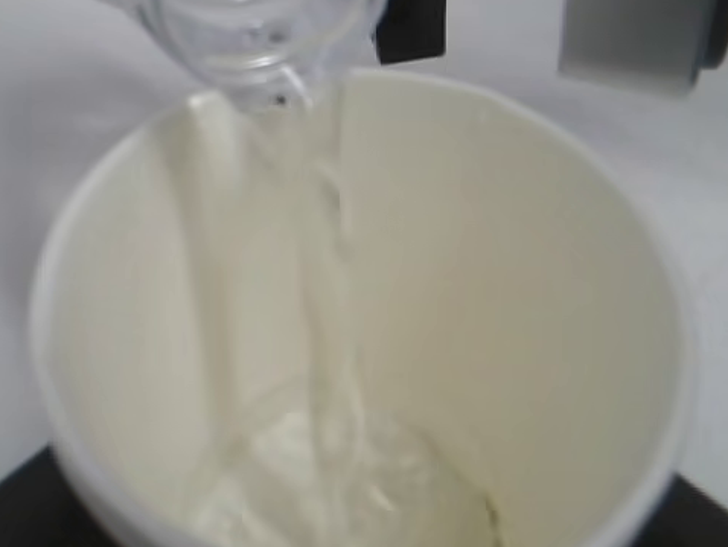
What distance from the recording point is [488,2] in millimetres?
368

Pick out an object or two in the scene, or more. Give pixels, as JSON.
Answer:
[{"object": "paper cup", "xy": [492, 334]}]

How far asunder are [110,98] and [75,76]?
0.023 meters

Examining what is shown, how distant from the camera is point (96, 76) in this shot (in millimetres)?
306

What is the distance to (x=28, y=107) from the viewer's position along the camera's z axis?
11.40 inches

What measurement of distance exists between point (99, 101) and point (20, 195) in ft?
0.192

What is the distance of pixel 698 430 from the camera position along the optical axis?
0.213m

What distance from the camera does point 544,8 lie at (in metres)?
0.368

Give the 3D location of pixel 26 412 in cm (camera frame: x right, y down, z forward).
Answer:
(-9.0, 3.7, 20.2)

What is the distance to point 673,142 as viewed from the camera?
0.302 meters

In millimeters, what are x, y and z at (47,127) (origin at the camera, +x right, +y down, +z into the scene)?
(-121, -56, 282)

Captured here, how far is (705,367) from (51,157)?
230 mm

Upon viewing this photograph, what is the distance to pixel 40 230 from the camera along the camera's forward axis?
24.6cm

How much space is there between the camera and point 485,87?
12.57 inches

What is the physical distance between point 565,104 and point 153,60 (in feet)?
0.582
